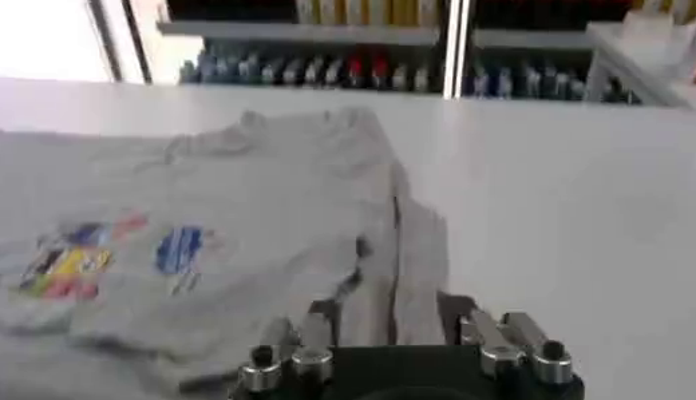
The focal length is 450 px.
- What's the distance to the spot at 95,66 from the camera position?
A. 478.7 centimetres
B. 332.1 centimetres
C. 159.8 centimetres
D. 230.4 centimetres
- D.
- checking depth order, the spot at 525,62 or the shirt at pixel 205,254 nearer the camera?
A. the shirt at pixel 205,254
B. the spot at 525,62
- A.
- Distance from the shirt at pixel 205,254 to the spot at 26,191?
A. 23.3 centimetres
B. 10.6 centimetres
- A.
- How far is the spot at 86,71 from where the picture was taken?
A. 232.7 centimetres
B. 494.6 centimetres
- A.
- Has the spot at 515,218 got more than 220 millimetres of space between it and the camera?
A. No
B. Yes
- B.
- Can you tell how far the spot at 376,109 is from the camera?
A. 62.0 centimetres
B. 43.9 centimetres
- A.
